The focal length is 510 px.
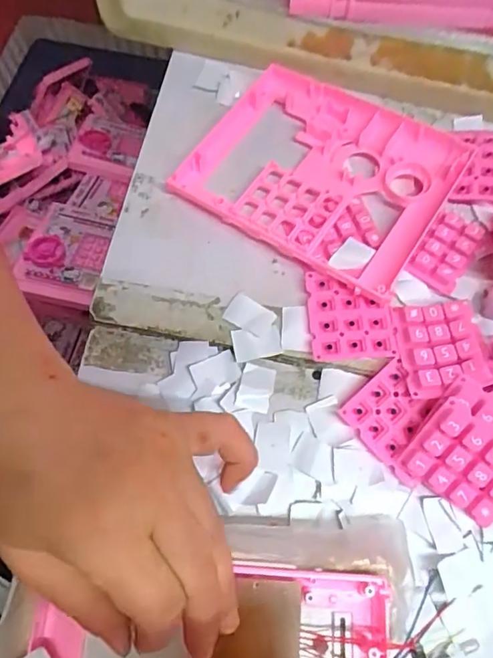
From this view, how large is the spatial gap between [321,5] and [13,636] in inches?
17.01

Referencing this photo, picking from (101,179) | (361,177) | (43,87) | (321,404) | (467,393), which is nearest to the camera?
(467,393)

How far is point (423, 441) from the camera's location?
0.284 meters

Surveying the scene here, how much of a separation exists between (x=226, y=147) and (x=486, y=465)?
0.266 meters

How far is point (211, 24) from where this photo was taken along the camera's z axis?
1.261 ft

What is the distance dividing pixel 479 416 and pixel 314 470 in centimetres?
9.4

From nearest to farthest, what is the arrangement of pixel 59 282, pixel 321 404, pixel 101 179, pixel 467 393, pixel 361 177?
pixel 467 393, pixel 321 404, pixel 361 177, pixel 59 282, pixel 101 179

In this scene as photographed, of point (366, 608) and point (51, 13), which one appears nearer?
point (366, 608)

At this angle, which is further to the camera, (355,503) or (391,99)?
(391,99)

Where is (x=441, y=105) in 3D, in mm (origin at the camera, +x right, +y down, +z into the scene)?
(144, -165, 382)

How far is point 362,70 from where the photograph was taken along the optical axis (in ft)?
1.237

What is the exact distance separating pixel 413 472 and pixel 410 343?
0.240 feet

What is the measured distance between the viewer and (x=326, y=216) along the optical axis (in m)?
0.337

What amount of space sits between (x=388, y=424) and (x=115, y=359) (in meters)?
0.170

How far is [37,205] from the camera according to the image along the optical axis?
79.1 cm

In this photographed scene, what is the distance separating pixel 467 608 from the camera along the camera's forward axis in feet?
0.880

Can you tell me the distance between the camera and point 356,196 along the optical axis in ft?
1.140

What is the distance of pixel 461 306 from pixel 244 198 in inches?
6.02

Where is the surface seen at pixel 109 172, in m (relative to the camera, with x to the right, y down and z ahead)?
(-0.223, -0.253, 0.835)

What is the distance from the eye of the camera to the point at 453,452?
27.9 centimetres

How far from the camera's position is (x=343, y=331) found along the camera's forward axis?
1.017 ft

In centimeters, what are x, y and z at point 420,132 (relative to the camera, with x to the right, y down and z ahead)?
(11.9, -13.4, 35.2)

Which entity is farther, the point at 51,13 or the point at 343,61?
the point at 51,13
